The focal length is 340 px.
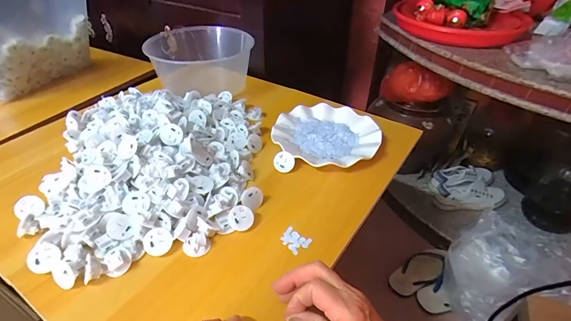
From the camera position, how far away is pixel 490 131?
3.947 ft

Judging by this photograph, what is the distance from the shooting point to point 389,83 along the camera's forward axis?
45.95 inches

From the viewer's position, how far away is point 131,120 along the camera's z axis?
61.5 centimetres

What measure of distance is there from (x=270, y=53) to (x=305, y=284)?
1.249 metres

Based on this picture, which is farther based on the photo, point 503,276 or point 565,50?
point 503,276

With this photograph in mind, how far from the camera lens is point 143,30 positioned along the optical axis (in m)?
1.120

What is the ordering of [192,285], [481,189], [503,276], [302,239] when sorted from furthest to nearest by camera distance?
[481,189], [503,276], [302,239], [192,285]

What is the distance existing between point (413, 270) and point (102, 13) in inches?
51.07

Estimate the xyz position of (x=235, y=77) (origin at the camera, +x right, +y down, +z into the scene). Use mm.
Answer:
(-123, -204, 833)

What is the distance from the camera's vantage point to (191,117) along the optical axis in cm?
59.5

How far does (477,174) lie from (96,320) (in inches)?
47.60

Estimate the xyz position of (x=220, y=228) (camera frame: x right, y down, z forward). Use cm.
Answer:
(-8.4, 8.8, 44.2)

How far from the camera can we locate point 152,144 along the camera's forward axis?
51.9cm

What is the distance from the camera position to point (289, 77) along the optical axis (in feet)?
4.887

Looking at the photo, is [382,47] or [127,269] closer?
[127,269]

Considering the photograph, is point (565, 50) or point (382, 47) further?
point (382, 47)

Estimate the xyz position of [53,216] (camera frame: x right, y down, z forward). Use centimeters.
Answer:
(-30.2, 7.3, 44.3)

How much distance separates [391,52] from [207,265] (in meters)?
1.023

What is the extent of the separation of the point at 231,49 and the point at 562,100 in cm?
71.7

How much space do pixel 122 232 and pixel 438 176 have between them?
3.449 feet

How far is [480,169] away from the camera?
1.231m

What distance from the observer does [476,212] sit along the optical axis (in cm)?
112.9

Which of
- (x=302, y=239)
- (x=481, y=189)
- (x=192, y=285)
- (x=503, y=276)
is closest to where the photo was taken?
(x=192, y=285)
